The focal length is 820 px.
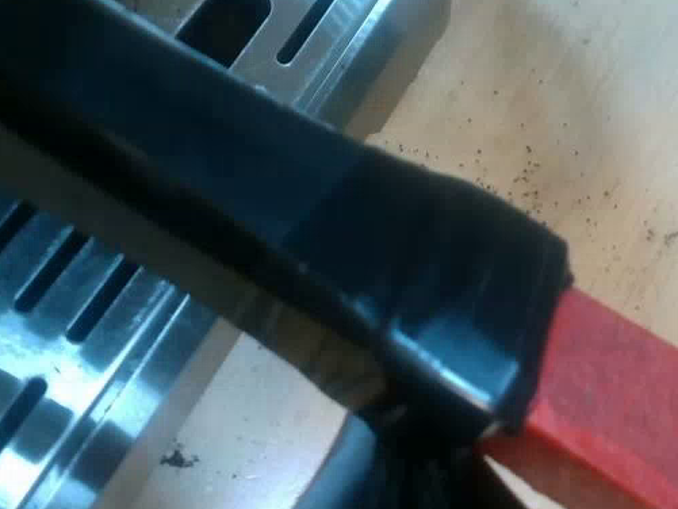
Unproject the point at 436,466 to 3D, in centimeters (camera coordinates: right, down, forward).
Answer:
(1.1, 2.4, 9.2)

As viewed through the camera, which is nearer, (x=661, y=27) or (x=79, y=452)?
(x=79, y=452)

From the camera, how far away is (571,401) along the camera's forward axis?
0.09 metres

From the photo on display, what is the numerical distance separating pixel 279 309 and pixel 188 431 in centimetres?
19.9

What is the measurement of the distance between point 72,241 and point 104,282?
0.02 m

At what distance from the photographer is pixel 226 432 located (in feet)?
0.94

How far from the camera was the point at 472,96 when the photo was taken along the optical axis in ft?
1.24

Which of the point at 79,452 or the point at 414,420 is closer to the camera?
the point at 414,420

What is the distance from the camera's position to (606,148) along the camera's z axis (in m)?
0.38

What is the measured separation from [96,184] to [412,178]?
38 millimetres

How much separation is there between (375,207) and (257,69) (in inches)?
7.41

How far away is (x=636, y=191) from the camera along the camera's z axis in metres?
0.38

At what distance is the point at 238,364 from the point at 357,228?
0.687ft

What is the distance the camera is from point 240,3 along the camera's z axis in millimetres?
288

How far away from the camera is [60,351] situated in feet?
0.74

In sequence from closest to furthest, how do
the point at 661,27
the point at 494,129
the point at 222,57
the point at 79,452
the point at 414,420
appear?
the point at 414,420 → the point at 79,452 → the point at 222,57 → the point at 494,129 → the point at 661,27

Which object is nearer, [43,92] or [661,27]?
[43,92]

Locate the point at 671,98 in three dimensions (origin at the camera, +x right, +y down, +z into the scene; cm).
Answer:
(16.6, -7.8, 40.7)

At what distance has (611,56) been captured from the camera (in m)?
0.41

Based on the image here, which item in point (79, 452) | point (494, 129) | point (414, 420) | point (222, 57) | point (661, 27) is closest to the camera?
point (414, 420)

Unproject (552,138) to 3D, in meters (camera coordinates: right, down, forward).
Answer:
(0.099, -0.054, 0.379)

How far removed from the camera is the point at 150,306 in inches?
9.36

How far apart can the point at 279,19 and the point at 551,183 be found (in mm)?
149
